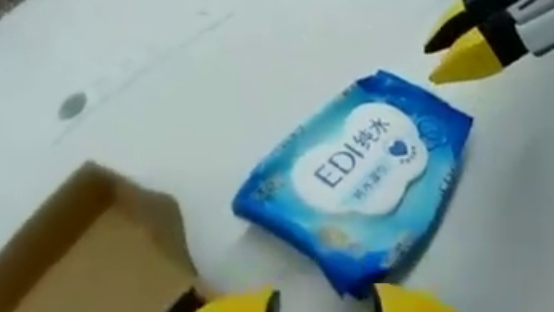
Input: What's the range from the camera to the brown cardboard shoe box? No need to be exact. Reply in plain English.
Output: That's 8 inches.
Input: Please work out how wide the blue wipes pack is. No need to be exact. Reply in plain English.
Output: Maybe 5 inches.
